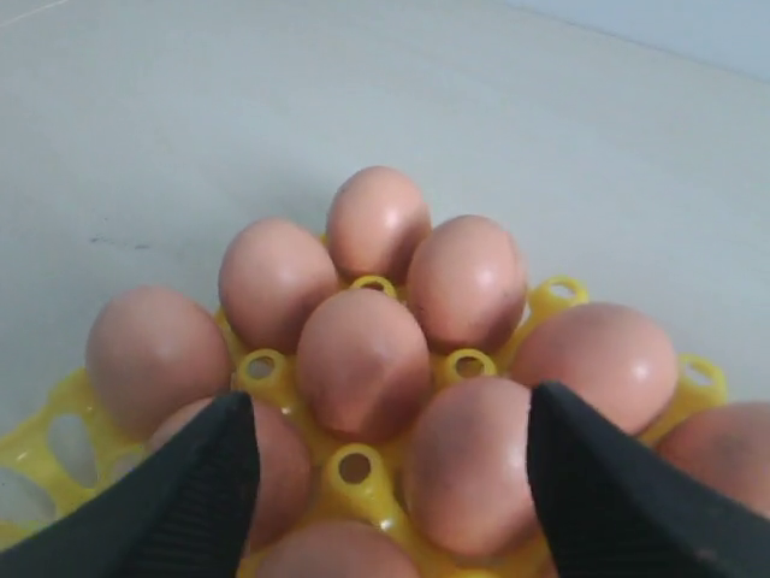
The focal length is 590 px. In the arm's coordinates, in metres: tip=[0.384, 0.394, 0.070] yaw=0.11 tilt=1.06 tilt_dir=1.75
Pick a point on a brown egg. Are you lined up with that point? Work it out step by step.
Brown egg: pixel (157, 349)
Spot straight below the gripper: (404, 511)
Error right in the image ≈ -0.074 m
Error up in the image ≈ 0.044 m
Image right, in the arm's axes = (cos(yaw), sin(yaw)) = (cos(0.11), sin(0.11)) = (0.994, 0.110)
Image up, in the arm's axes = (-sin(yaw), cos(yaw)) = (-0.110, 0.994)
Move = error right × image right + error up × image up = -0.074 × (0.994, 0.110) + 0.044 × (-0.110, 0.994) = (-0.078, 0.036) m
New position = tip + move = (0.384, 0.394) + (-0.078, 0.036) = (0.306, 0.430) m
Distance to move = √((-0.078)² + 0.036²) = 0.086 m
Lined up (within 0.02 m)? 0.086 ≥ 0.02, so no
